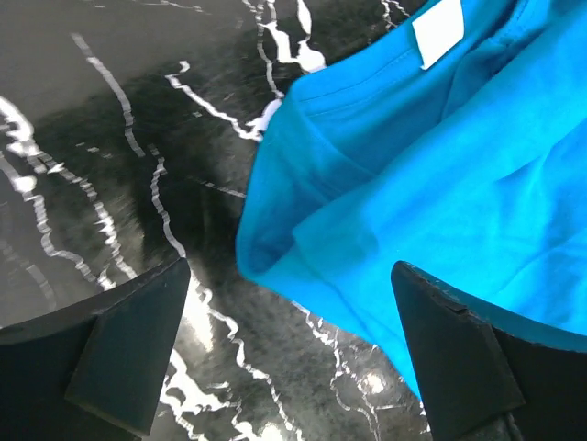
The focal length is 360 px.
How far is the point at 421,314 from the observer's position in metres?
0.119

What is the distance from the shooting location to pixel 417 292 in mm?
123

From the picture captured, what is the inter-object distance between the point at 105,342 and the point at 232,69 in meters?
0.128

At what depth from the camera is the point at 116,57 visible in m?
0.153

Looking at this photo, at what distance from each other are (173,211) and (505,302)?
0.186 metres

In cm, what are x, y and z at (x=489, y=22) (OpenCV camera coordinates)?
(9.5, -9.9, 17.3)

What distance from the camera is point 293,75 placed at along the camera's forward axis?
0.557ft

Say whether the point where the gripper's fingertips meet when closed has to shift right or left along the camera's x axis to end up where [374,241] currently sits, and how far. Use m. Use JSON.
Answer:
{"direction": "right", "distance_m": 0.038}

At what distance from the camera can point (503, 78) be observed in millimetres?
158

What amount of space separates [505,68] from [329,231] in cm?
10.9

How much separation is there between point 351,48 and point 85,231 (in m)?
0.154

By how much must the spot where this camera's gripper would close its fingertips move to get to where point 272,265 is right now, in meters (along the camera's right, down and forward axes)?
(-0.009, 0.002, 0.029)

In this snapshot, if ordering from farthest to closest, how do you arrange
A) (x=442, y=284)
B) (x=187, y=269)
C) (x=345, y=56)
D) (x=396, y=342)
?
1. (x=396, y=342)
2. (x=345, y=56)
3. (x=187, y=269)
4. (x=442, y=284)

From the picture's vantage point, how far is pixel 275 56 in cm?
16.6

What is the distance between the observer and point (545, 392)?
0.061 meters

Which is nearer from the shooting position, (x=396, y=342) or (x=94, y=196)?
(x=94, y=196)

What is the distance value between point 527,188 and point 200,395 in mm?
212

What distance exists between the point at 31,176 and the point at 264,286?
0.381ft

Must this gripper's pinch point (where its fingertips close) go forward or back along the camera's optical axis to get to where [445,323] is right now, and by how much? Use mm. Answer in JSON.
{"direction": "back", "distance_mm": 49}

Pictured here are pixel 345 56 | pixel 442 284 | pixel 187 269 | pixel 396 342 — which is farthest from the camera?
pixel 396 342

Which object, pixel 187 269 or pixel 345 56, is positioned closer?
pixel 187 269

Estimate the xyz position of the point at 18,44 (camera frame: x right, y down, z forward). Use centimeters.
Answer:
(-11.3, -7.3, 14.5)

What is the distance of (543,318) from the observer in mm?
199

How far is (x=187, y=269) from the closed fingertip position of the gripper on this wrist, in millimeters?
44

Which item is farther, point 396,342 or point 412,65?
point 396,342

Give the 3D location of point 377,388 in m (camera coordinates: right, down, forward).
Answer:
(0.053, 0.106, 0.229)

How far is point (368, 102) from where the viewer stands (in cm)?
17.5
